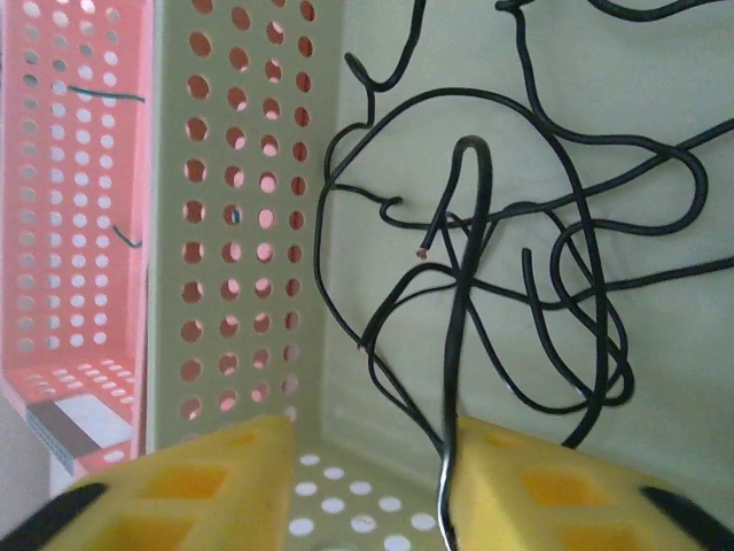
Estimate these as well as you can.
- the depth at the spot at pixel 20,327 in centimetres? Spell it out.
- thirty-one centimetres
- How far apart, point to point, are the spot at pixel 240,521 and the spot at pixel 590,344 in centimetres? Spell it out.
- twelve centimetres
- Determine whether the spot at pixel 240,521 is located at a distance greater than 3 centimetres from the camera. True or false?
- true
- Could you work out the distance between the spot at pixel 36,525 and the spot at pixel 20,327 in centimetres? Spell it out.
- thirty-two centimetres
